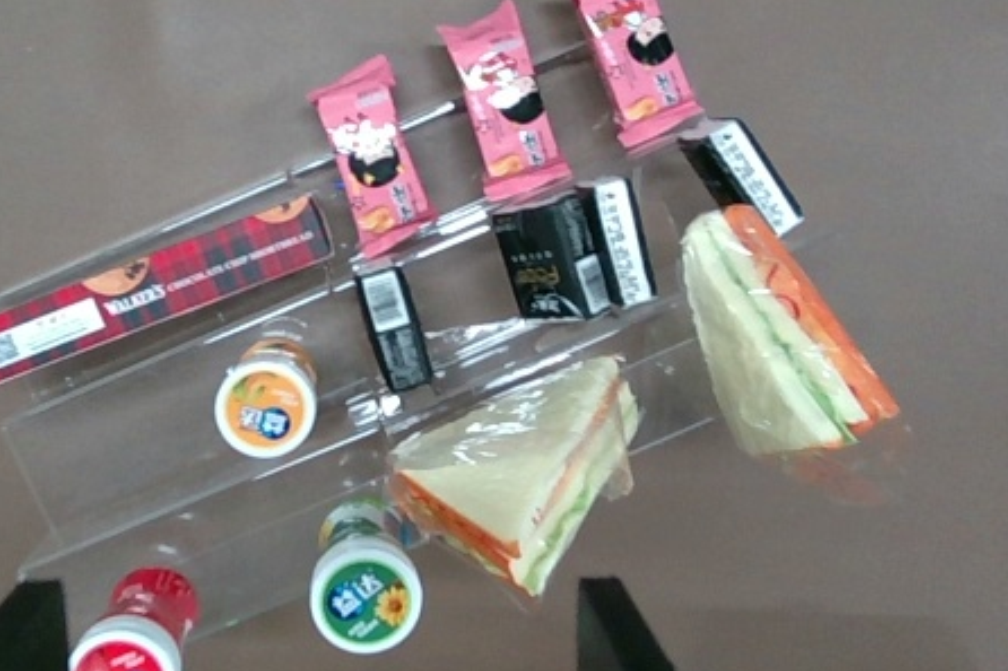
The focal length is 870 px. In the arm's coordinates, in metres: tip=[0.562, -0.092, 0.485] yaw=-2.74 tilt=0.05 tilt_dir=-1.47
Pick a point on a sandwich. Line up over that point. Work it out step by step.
Sandwich: pixel (794, 387)
Spot straight below the gripper: (363, 328)
Gap right in the picture ≈ 0.208 m
Gap up in the picture ≈ -0.020 m
Picture right, in the arm's axes = (cos(yaw), sin(yaw)) = (cos(-2.74), sin(-2.74)) = (-0.920, -0.391)
Picture up, in the arm's axes = (-sin(yaw), cos(yaw)) = (0.391, -0.920)
Move = gap right × picture right + gap up × picture up = 0.208 × (-0.920, -0.391) + (-0.020) × (0.391, -0.920) = (-0.199, -0.063) m
New position = tip + move = (0.562, -0.092) + (-0.199, -0.063) = (0.363, -0.155) m
Distance to move = √((-0.199)² + (-0.063)²) = 0.209 m
Lined up before the move (within 0.02 m)? 0.209 ≥ 0.02, so no
